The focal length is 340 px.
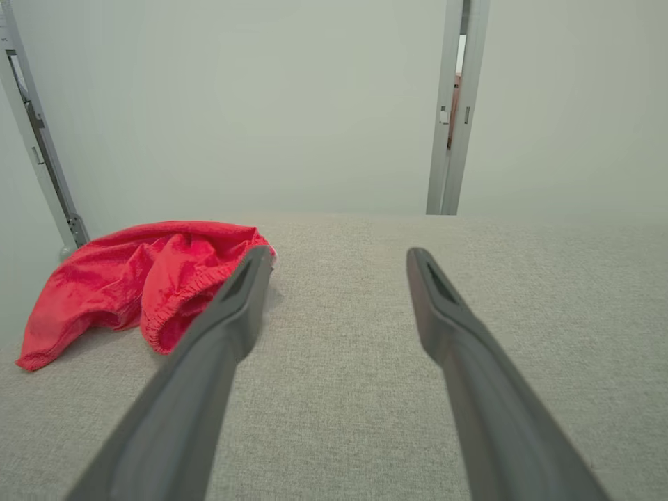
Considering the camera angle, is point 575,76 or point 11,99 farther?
point 575,76

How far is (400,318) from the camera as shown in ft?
1.056

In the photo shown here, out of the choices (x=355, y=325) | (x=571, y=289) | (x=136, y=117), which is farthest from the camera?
(x=136, y=117)

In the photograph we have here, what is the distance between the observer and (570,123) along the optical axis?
74.2cm

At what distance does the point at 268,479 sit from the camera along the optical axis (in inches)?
8.46

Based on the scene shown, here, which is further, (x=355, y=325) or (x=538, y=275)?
(x=538, y=275)

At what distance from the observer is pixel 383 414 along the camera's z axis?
0.805 feet

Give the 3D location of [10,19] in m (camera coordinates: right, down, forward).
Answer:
(-0.763, -0.544, 0.715)

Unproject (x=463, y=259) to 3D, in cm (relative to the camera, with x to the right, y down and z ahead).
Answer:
(15.3, 1.0, 40.9)

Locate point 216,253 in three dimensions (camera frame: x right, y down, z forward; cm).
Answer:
(-12.0, 0.3, 34.3)

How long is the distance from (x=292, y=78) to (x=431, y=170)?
15.23 inches

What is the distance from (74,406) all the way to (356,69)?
2.438ft

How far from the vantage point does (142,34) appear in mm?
721

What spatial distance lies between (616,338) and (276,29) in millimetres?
774

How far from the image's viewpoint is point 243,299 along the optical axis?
0.271 ft

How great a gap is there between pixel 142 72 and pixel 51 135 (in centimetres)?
33.6

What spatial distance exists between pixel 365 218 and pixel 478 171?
0.430 metres

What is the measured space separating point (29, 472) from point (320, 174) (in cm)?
73.9

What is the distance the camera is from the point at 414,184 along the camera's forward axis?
0.839 m

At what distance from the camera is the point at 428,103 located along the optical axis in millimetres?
748

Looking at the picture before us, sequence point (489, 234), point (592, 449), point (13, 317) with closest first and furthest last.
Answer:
point (592, 449), point (489, 234), point (13, 317)

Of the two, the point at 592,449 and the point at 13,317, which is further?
the point at 13,317

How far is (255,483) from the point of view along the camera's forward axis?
213 millimetres
